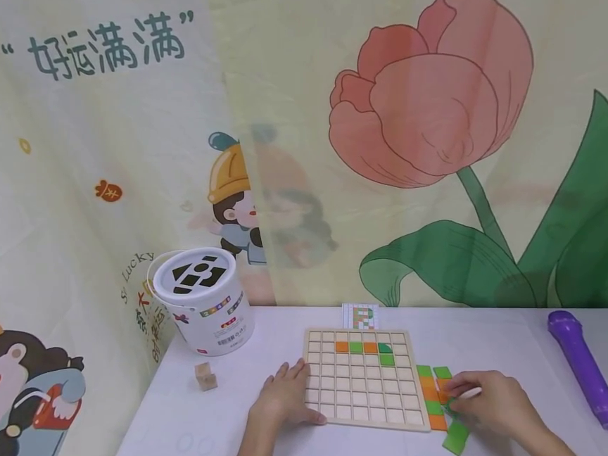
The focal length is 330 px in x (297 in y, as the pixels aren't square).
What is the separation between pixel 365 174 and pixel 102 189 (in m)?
0.552

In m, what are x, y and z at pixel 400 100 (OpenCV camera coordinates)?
(0.147, -0.219, 0.540)

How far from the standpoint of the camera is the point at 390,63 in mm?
509

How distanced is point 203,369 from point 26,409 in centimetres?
29.6

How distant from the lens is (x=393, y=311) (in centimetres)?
80.5

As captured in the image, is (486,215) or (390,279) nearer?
(486,215)

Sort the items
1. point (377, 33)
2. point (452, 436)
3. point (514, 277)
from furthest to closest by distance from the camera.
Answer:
point (514, 277)
point (452, 436)
point (377, 33)

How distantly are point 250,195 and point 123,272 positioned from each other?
14.55 inches

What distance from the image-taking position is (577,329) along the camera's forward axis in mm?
686

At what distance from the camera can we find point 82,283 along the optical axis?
0.544 m

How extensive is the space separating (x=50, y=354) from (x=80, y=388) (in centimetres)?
9.8

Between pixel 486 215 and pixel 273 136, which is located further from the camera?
pixel 486 215

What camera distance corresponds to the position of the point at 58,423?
464mm

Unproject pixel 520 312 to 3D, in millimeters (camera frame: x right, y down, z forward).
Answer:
(463, 205, 775)

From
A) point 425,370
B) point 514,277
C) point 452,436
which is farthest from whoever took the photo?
point 514,277

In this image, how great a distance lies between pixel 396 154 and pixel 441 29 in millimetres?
196

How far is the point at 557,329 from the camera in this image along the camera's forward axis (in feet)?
2.307

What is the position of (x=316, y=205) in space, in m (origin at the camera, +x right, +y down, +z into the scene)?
(0.022, -0.050, 0.663)

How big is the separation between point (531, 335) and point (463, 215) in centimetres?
31.3

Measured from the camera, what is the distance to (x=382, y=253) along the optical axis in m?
0.729

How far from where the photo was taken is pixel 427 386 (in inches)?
25.09

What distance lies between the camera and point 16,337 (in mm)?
416

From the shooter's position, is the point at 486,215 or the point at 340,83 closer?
the point at 340,83
